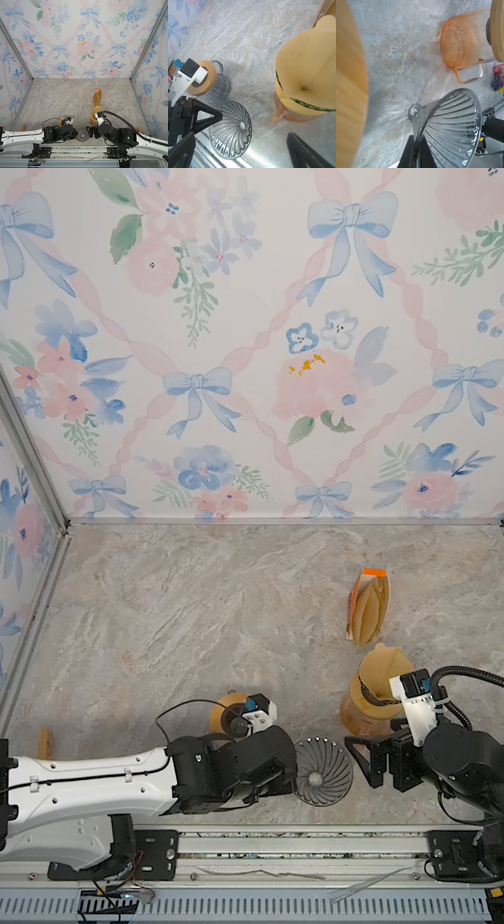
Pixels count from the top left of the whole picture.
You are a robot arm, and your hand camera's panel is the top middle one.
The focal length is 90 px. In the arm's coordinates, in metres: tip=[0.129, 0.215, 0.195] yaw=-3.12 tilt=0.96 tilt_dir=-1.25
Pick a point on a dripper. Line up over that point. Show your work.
Dripper: at (230, 131)
Where the gripper would land: (268, 132)
Error right in the picture ≈ -0.089 m
Error up in the picture ≈ 0.005 m
Picture right, in the arm's axes = (cos(yaw), sin(yaw)) = (cos(-3.12), sin(-3.12)) = (-1.000, -0.022)
Picture up, in the arm's axes = (-sin(yaw), cos(yaw)) = (0.022, -1.000)
Move = error right · picture right + error up · picture up = -0.089 · (-1.000, -0.022) + 0.005 · (0.022, -1.000) = (0.089, -0.003) m
Target = tip + move = (0.129, 0.215) + (0.089, -0.003) = (0.218, 0.212) m
Distance to move = √(0.089² + (-0.003)²) = 0.089 m
Lined up before moving (within 0.02 m)? 0.089 ≥ 0.02, so no
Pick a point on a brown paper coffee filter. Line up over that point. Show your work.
Brown paper coffee filter: at (325, 65)
Where the gripper would land: (268, 132)
Error right in the picture ≈ 0.110 m
Error up in the picture ≈ 0.085 m
Picture right, in the arm's axes = (cos(yaw), sin(yaw)) = (cos(-3.12), sin(-3.12)) = (-1.000, -0.022)
Picture up, in the arm's axes = (-sin(yaw), cos(yaw)) = (0.022, -1.000)
Move = error right · picture right + error up · picture up = 0.110 · (-1.000, -0.022) + 0.085 · (0.022, -1.000) = (-0.108, -0.087) m
Target = tip + move = (0.129, 0.215) + (-0.108, -0.087) = (0.021, 0.128) m
Distance to move = √((-0.108)² + (-0.087)²) = 0.139 m
Lined up before moving (within 0.02 m)? 0.139 ≥ 0.02, so no
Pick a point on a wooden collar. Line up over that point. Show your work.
Wooden collar: at (211, 72)
Where the gripper would land: (268, 132)
Error right in the picture ≈ -0.115 m
Error up in the picture ≈ 0.139 m
Picture right, in the arm's axes = (cos(yaw), sin(yaw)) = (cos(-3.12), sin(-3.12)) = (-1.000, -0.022)
Picture up, in the arm's axes = (-sin(yaw), cos(yaw)) = (0.022, -1.000)
Move = error right · picture right + error up · picture up = -0.115 · (-1.000, -0.022) + 0.139 · (0.022, -1.000) = (0.118, -0.136) m
Target = tip + move = (0.129, 0.215) + (0.118, -0.136) = (0.247, 0.079) m
Distance to move = √(0.118² + (-0.136)²) = 0.180 m
Lined up before moving (within 0.02 m)? 0.180 ≥ 0.02, so no
